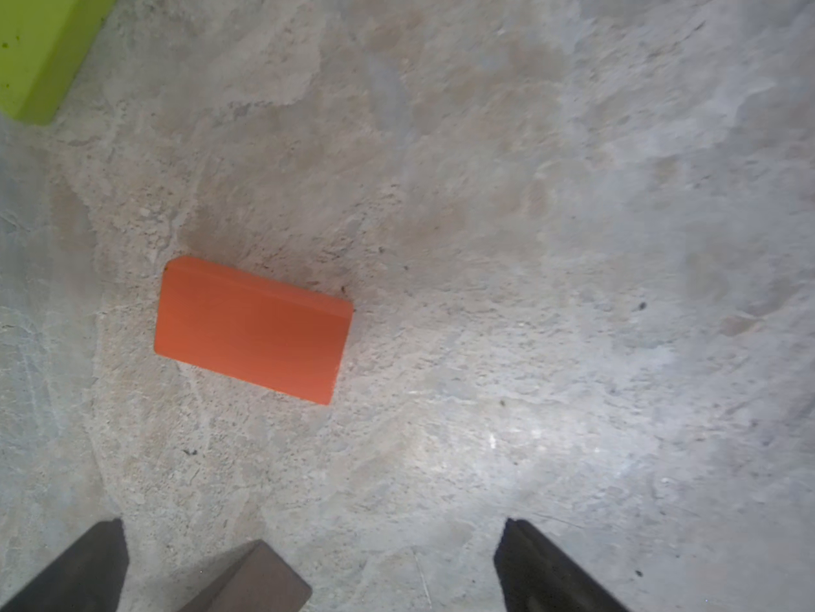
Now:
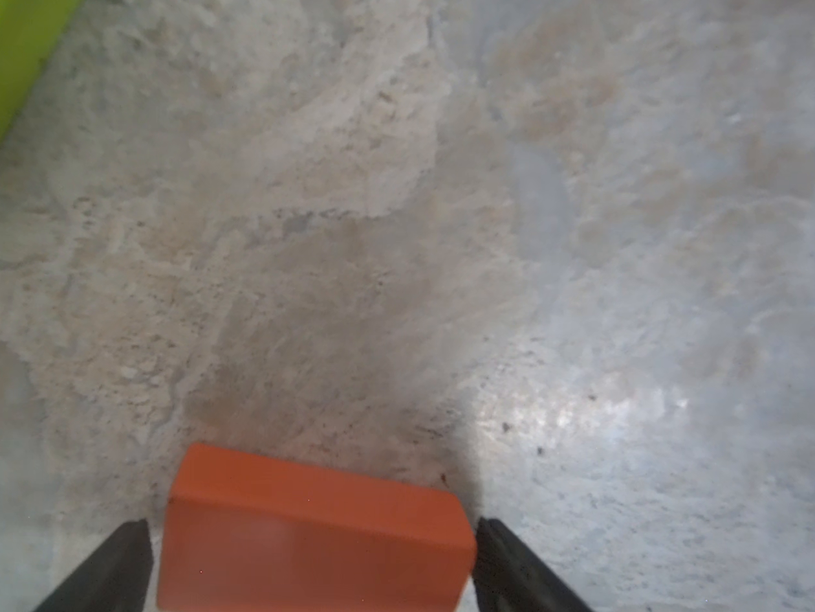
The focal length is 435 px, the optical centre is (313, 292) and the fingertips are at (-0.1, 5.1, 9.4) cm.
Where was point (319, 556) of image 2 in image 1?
[249, 315]
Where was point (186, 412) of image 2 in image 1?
[178, 240]
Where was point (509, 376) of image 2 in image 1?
[379, 212]
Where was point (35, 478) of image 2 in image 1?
[88, 288]
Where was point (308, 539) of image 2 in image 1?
[248, 304]
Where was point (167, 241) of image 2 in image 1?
[167, 125]
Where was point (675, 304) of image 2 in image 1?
[483, 158]
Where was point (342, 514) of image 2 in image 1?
[263, 289]
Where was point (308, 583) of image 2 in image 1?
[244, 336]
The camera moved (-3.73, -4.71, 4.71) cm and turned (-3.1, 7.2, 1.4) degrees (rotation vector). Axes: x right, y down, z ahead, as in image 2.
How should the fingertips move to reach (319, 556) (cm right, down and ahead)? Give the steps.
Same point in image 1: (249, 315)
Lens distortion: small
With the camera's turn undone = (249, 315) rotated by (3.1, -7.2, -1.4) degrees = (192, 294)
Disparity in y = 294 - 556 = -262 px
Pixels from centre = 294 - 292 = 2 px
Depth = (focal length * move down - pixels from centre * move ahead) / disparity = (435 * (-4.71) - 2 * 4.71) / (-262) = (-2048.85 - 9.42) / (-262) = -2058.27 / (-262) = 7.9 cm
Right of the camera ~ 0.1 cm
Down from the camera ~ 4.4 cm
Offset = (right, down, depth) - fingertips = (0.1, 4.4, 7.9) - (-0.1, 5.1, 9.4) = (0.2, -0.7, -1.5) cm
If I closed now, would that point be between the fingertips? maybe
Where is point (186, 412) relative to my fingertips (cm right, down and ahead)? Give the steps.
Same point in image 1: (178, 240)
Lens distortion: small
With the camera's turn undone = (178, 240) rotated by (3.1, -7.2, -1.4) degrees = (112, 217)
Disparity in y = 217 - 412 = -195 px
Pixels from centre = 217 - 292 = -75 px
Depth = (focal length * move down - pixels from centre * move ahead) / disparity = (435 * (-4.71) - (-75) * 4.71) / (-195) = (-2048.85 - (-353.25)) / (-195) = -1695.6 / (-195) = 8.7 cm
Right of the camera ~ -2.5 cm
Down from the camera ~ 2.2 cm
Offset = (right, down, depth) - fingertips = (-2.5, 2.2, 8.7) - (-0.1, 5.1, 9.4) = (-2.4, -2.9, -0.7) cm
If I closed now, would that point be between the fingertips? no
